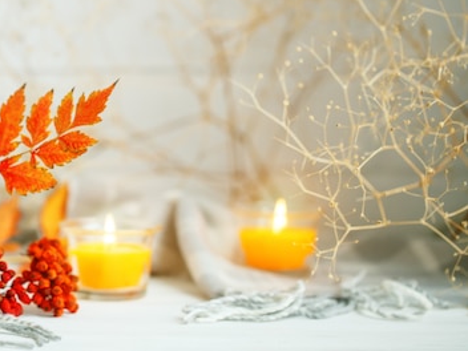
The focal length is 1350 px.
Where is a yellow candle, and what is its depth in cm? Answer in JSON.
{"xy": [111, 265], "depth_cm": 103.8}
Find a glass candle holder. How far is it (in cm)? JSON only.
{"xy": [109, 257], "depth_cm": 103.6}
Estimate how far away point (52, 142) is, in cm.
93.1
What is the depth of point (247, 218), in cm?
114.9
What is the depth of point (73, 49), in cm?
128.1
